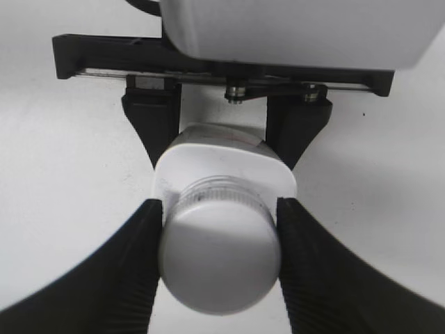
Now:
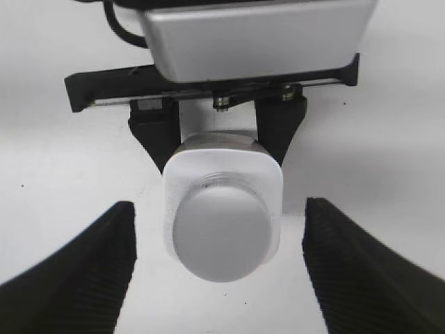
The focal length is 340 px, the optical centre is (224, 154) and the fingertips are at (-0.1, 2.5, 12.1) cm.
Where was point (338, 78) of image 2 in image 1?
[369, 85]
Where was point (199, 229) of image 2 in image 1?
[193, 246]
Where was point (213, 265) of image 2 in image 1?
[203, 294]
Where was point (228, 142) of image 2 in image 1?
[235, 140]
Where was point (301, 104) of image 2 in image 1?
[326, 108]
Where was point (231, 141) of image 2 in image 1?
[239, 139]
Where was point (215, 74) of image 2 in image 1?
[244, 54]
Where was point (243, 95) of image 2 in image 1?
[259, 89]
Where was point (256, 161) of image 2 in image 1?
[270, 169]
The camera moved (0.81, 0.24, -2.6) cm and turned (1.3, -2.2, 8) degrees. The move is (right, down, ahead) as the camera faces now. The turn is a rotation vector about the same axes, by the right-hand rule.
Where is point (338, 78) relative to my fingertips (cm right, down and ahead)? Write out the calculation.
Same point in image 1: (369, 85)
Lens distortion: small
Corrected for the turn = (369, 85) rotated by (-1.3, 2.2, -8) degrees = (373, 71)
Parallax in x = 373 - 338 = 35 px
Pixels from centre = 373 - 224 = 149 px
Depth = (focal length * move right - pixels from centre * move ahead) / parallax = (340 * 0.81 - 149 * (-2.6)) / 35 = (275.4 - (-387.4)) / 35 = 662.8 / 35 = 18.9 cm
Right of the camera = (x - centre x) * depth / focal length = (338 - 224) * 18.9 / 340 = 6.3 cm
Down from the camera = (y - centre y) * depth / focal length = (78 - 154) * 18.9 / 340 = -4.2 cm
Offset = (right, down, depth) - fingertips = (6.3, -4.2, 18.9) - (-0.1, 2.5, 12.1) = (6.4, -6.7, 6.8) cm
Between the fingers? no
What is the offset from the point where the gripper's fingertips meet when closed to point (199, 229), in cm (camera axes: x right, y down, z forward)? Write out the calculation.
Same point in image 1: (193, 246)
Lens distortion: small
Corrected for the turn = (193, 246) rotated by (-1.3, 2.2, -8) degrees = (220, 257)
Parallax in y = 257 - 229 = 28 px
Pixels from centre = 257 - 154 = 103 px
Depth = (focal length * move down - pixels from centre * move ahead) / parallax = (340 * 0.24 - 103 * (-2.6)) / 28 = (81.6 - (-267.8)) / 28 = 349.4 / 28 = 12.5 cm
Right of the camera = (x - centre x) * depth / focal length = (199 - 224) * 12.5 / 340 = -0.9 cm
Down from the camera = (y - centre y) * depth / focal length = (229 - 154) * 12.5 / 340 = 2.8 cm
Offset = (right, down, depth) - fingertips = (-0.9, 2.8, 12.5) - (-0.1, 2.5, 12.1) = (-0.8, 0.3, 0.4) cm
Between the fingers? yes
